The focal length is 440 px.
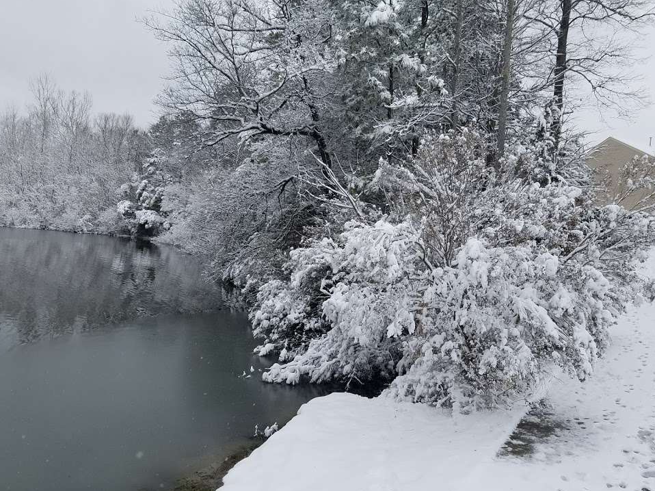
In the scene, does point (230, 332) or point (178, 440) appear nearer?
point (178, 440)

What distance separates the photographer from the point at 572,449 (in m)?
4.66

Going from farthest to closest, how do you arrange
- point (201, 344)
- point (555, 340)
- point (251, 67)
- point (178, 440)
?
point (251, 67) → point (201, 344) → point (178, 440) → point (555, 340)

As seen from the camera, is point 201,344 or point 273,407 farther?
point 201,344

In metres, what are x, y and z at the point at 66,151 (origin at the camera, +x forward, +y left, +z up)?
(47.43, 28.34, 10.21)

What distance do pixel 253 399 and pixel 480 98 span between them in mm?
11091

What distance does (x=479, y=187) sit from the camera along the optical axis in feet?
23.9

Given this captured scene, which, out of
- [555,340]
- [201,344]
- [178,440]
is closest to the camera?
[555,340]

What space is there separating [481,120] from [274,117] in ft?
21.8

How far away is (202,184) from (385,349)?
18.4m

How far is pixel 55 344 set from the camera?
9.96 meters

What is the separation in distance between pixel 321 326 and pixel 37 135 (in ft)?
180

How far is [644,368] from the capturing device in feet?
21.7

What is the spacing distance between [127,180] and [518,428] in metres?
45.4

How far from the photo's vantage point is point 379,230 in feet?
18.8

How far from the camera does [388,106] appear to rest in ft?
41.4

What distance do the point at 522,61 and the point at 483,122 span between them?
2.75 meters

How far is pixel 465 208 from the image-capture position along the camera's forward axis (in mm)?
6188

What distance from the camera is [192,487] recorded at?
5.30 meters

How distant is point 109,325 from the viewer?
11.9 meters

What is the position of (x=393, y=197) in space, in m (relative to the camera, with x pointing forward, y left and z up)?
(9.24, -1.39, 1.00)

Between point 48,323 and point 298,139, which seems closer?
point 48,323

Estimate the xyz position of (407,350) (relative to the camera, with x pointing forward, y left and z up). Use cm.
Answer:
(638, -117, -153)
